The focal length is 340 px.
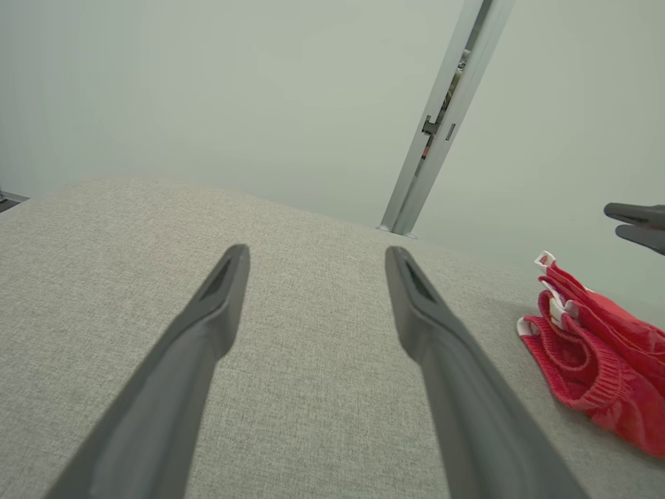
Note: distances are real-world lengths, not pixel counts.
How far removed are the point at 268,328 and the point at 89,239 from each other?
19.3 centimetres

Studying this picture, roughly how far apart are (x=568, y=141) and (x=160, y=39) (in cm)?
84.4

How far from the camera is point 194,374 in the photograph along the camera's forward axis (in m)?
0.066

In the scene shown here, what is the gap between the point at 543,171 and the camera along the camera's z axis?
74.1 cm

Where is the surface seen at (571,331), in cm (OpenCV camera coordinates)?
(19.2, 6.6, 28.5)

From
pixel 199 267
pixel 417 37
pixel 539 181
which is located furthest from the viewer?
pixel 539 181

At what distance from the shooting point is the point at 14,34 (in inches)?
23.68

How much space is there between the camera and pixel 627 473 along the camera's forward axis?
0.242 metres

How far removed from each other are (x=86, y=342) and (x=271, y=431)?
0.443ft

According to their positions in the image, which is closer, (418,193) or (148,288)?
(148,288)

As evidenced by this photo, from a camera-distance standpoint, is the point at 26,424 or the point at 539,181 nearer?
the point at 26,424

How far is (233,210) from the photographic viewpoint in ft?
1.354

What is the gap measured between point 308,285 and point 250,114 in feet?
1.681

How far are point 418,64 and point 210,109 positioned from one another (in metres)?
0.426

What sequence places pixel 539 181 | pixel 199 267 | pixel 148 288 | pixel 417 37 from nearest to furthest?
pixel 148 288 → pixel 199 267 → pixel 417 37 → pixel 539 181

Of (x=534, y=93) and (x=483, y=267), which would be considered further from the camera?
(x=534, y=93)

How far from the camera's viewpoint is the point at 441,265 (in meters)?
0.429

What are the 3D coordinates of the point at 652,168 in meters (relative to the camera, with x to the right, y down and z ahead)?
(0.677, -0.172, 0.734)

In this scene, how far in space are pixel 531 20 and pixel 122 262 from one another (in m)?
0.755

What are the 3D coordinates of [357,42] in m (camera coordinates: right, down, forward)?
(0.048, -0.389, 0.622)

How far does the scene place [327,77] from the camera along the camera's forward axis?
0.653 metres

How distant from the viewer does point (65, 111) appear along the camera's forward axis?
0.683m

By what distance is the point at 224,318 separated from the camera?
0.258 ft
